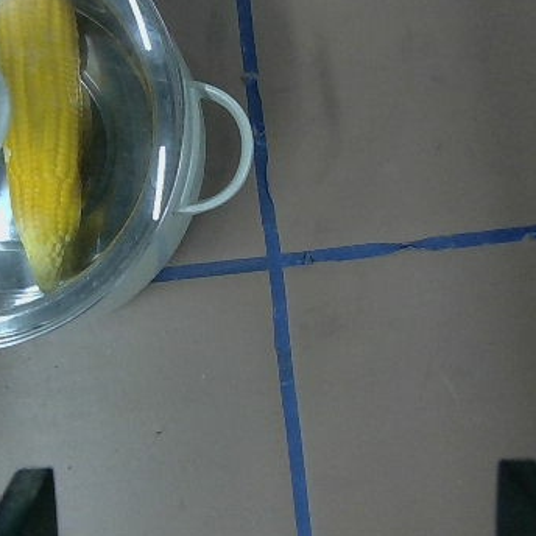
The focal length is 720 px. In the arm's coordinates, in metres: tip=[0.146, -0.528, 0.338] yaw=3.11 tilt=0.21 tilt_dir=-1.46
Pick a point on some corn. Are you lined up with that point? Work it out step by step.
Corn: at (36, 47)
Going straight down, the gripper lands at: (256, 353)
Offset right in the picture ≈ -0.122 m
Offset up in the picture ≈ 0.183 m
Picture right, in the arm's axes = (cos(yaw), sin(yaw)) = (cos(3.11), sin(3.11)) = (-1.000, 0.032)
Picture up, in the arm's axes = (-sin(yaw), cos(yaw)) = (-0.032, -1.000)
Move = offset right · picture right + offset up · picture up = -0.122 · (-1.000, 0.032) + 0.183 · (-0.032, -1.000) = (0.116, -0.187) m
Goal = tip + move = (0.146, -0.528) + (0.116, -0.187) = (0.262, -0.715) m
Distance to move = √(0.116² + (-0.187)²) = 0.220 m
Lined up (within 0.02 m)? 0.220 ≥ 0.02, so no
